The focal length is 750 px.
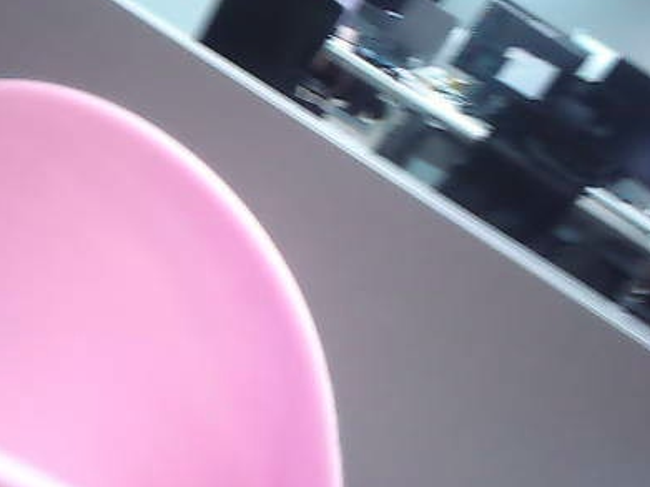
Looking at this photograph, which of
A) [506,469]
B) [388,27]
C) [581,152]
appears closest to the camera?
[506,469]

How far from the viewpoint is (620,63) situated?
3.033 m

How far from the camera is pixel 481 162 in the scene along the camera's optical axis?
3037 mm

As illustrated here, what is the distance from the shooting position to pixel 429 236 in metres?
0.521

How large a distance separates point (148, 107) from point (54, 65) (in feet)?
0.243

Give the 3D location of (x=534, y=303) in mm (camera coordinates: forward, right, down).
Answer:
(526, 142, 41)

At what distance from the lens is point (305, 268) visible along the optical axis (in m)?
0.547

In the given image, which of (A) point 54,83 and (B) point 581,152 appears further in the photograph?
(B) point 581,152

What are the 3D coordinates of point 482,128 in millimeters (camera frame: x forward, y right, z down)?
(3204, 652, -476)

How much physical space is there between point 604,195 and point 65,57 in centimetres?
305.8

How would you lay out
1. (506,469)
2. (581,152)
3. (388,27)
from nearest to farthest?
(506,469)
(581,152)
(388,27)

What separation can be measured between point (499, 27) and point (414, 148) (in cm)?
64.2

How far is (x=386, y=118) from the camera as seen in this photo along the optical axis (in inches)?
128.18

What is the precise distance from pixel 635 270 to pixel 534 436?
2.935 meters

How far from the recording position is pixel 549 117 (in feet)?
9.997

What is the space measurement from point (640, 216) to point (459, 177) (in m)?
0.866

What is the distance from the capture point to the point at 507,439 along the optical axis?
573 millimetres

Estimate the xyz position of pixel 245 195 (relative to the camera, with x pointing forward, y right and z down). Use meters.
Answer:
(0.533, -0.057, -0.034)

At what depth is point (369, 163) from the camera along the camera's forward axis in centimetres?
51.3

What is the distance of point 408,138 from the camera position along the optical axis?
128.37 inches

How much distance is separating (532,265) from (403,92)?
269.3cm

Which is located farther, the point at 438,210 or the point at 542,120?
the point at 542,120

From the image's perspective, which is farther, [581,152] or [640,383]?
[581,152]
